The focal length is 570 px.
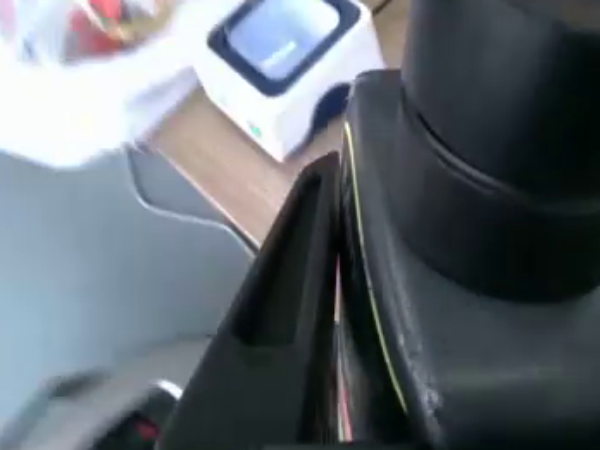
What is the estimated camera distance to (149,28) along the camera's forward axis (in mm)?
513

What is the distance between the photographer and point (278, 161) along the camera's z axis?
1.480ft

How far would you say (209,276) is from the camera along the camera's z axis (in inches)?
47.63

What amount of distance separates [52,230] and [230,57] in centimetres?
105.6

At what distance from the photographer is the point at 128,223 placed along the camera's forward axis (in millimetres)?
1310

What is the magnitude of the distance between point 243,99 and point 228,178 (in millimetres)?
74

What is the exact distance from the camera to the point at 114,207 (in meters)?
1.34

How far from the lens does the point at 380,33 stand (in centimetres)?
48.1

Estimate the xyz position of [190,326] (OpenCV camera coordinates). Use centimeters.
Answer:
(-20.8, 20.0, 117.0)

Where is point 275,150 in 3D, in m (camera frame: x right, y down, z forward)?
(-0.017, -0.056, 0.427)

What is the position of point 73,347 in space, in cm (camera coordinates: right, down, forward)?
(-43.8, 24.0, 120.7)

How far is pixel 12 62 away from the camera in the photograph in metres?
0.50

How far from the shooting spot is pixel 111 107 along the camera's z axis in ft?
1.49

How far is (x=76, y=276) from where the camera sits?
127.4 centimetres

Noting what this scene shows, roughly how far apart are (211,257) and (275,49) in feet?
2.81
